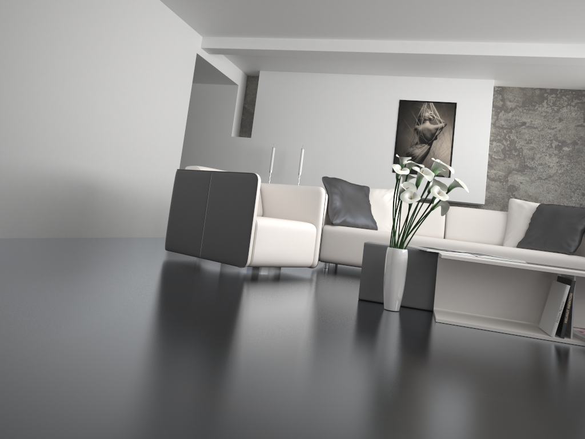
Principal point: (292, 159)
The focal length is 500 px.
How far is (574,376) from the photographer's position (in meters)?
1.65

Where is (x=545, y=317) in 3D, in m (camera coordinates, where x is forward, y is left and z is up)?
(2.41, -1.21, -0.76)

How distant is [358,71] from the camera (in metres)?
6.93

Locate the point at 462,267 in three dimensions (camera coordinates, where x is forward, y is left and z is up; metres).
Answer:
(2.64, -0.89, -0.57)

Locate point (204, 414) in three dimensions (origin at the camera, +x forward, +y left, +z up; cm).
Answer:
(98, 17, -50)

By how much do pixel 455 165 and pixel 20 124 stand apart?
5.02m

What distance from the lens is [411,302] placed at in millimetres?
2708

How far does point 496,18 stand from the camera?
4767 millimetres

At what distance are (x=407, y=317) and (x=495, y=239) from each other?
254cm

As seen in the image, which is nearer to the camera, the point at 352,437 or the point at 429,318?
the point at 352,437

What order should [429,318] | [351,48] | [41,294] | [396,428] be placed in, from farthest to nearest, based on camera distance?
[351,48] > [429,318] > [41,294] > [396,428]

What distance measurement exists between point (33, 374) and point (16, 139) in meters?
3.05

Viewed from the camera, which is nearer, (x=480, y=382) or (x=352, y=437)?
(x=352, y=437)

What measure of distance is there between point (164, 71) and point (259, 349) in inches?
177

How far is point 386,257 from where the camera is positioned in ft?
8.46

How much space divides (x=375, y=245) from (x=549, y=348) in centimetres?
99

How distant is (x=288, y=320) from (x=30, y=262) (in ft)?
4.99

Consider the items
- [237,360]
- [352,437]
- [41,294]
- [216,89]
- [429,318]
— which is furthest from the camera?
[216,89]

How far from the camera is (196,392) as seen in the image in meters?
1.09

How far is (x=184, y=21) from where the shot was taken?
5.84 meters

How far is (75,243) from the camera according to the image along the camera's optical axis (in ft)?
12.9

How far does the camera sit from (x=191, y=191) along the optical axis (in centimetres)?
364

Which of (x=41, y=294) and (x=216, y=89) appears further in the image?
(x=216, y=89)
